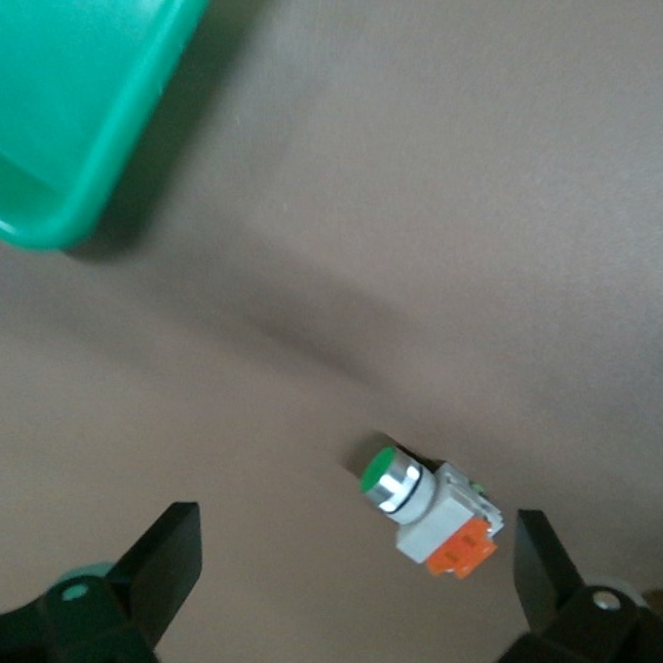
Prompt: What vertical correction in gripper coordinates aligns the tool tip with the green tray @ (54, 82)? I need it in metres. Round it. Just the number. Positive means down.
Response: -0.16

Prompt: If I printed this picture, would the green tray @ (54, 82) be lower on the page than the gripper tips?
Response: no

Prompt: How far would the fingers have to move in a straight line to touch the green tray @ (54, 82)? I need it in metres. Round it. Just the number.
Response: 0.21

